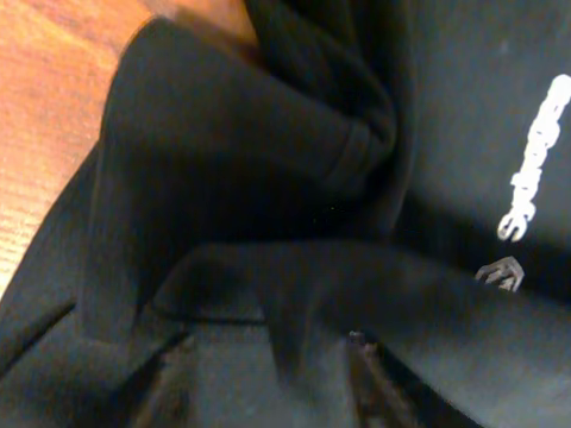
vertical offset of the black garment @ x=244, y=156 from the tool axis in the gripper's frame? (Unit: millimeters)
up 33 mm
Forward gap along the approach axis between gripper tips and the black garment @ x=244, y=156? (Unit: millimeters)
52 mm
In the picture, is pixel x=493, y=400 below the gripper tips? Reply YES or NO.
YES
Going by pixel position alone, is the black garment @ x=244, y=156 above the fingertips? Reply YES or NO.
YES
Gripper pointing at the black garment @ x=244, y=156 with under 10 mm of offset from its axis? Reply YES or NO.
NO
